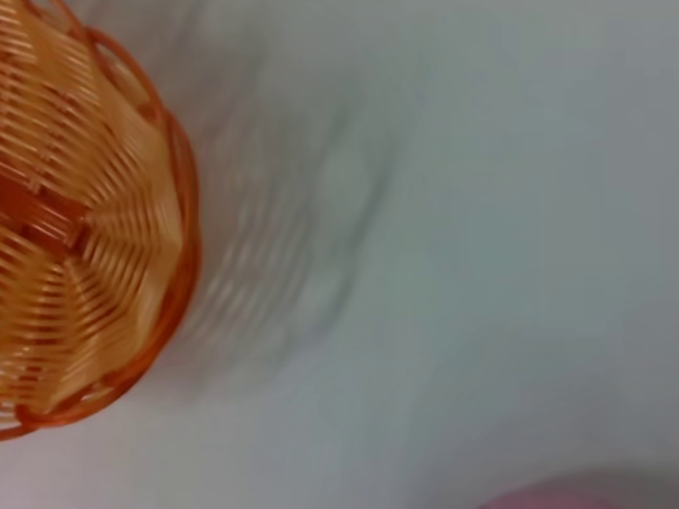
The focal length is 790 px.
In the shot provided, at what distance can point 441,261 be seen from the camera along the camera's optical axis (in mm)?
223

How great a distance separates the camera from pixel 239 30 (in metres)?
0.248

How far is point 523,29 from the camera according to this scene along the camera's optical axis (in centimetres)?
22.3

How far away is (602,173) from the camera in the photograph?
21.3 centimetres

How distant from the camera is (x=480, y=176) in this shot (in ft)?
0.729

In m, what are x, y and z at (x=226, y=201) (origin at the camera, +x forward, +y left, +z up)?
(0.244, 0.035, 0.016)

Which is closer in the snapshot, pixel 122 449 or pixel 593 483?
pixel 593 483

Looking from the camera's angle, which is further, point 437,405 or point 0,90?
point 0,90

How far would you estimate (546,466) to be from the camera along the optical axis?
0.209 metres

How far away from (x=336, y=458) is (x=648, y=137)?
0.124m

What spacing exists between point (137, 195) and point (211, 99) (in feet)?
0.127

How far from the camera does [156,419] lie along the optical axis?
0.243m

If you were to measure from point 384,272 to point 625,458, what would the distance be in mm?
81

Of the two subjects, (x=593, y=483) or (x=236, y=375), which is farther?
(x=236, y=375)

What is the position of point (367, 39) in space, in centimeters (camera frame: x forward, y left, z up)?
(23.6, -0.8, 6.4)

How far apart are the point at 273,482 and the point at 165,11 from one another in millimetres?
151

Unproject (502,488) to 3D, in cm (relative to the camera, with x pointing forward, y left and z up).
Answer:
(21.1, -4.4, -6.3)

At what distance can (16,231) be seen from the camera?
0.818ft

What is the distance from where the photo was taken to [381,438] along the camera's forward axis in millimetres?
223

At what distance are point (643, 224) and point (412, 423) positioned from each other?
83 mm

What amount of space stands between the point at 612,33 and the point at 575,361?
0.295ft
